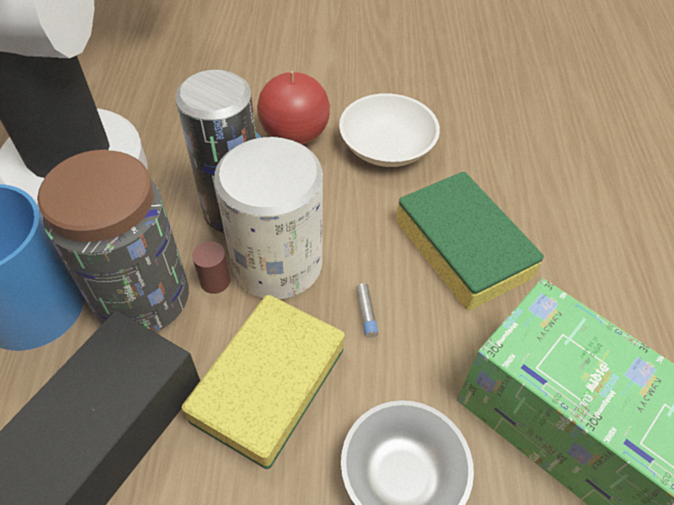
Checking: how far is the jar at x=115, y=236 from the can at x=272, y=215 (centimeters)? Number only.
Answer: 9.8
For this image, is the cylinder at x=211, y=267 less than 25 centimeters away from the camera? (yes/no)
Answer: No.
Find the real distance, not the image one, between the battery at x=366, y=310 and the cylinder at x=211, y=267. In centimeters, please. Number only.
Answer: 12.2
